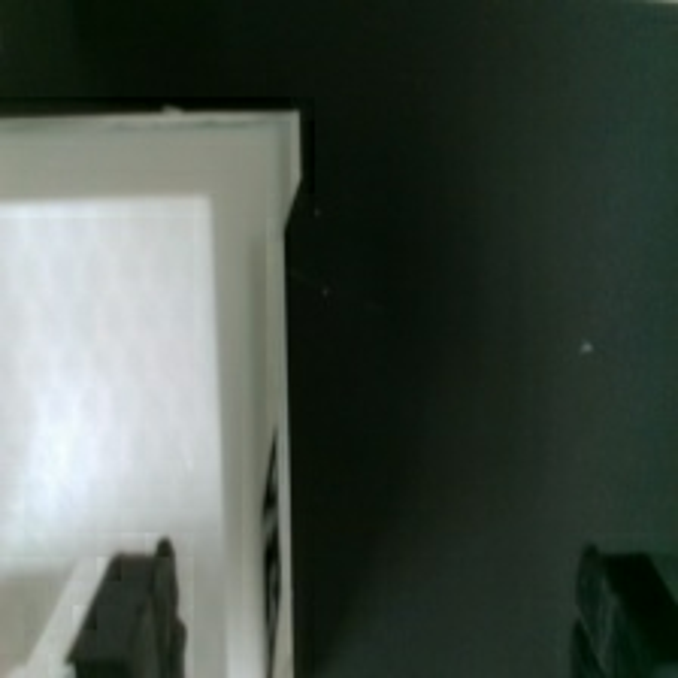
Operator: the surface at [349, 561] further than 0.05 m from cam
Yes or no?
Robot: yes
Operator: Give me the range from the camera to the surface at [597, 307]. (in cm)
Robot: 11.2 cm
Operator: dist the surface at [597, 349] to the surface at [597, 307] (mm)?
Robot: 6 mm
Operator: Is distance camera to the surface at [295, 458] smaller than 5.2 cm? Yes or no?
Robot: no
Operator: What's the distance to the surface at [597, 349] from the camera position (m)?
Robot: 0.114 m
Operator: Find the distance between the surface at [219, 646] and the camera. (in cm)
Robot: 12.1 cm
